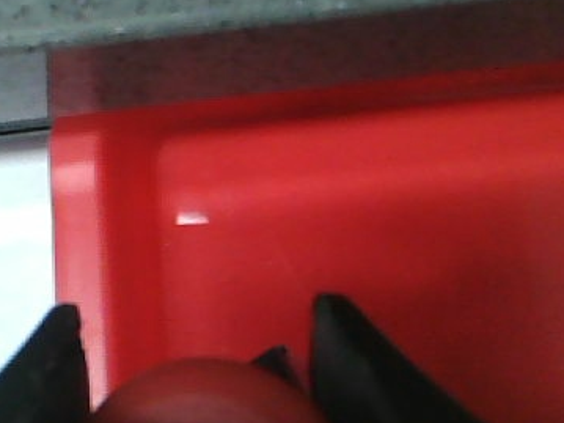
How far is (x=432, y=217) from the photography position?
0.220 meters

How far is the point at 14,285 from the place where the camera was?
21.0 cm

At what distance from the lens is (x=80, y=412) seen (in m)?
0.100

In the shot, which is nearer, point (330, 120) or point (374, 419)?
point (374, 419)

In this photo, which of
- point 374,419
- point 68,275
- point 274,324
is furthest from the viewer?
point 274,324

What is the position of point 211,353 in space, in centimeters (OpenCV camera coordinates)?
(-1.9, 3.7, 20.8)

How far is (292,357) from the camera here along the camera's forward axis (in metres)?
0.208

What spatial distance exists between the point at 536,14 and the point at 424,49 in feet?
0.069

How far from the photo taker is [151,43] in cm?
13.0

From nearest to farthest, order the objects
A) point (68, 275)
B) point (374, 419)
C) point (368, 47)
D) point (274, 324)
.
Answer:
1. point (374, 419)
2. point (368, 47)
3. point (68, 275)
4. point (274, 324)

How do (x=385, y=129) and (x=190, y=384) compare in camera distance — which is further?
(x=385, y=129)

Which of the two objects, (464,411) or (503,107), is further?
(503,107)

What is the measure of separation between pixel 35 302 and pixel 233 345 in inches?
2.18

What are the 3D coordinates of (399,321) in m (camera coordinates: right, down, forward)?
(0.031, 0.029, 0.214)

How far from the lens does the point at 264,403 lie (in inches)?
3.74

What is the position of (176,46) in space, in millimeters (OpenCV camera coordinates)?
(-18, -29, 134)

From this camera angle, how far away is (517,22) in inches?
5.76

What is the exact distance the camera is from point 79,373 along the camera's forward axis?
9.9 centimetres

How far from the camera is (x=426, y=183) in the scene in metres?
0.222

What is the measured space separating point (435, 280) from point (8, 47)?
134 millimetres

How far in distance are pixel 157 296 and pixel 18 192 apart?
0.052 meters

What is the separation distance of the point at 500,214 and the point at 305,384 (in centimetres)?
7.0

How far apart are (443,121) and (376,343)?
0.437 ft
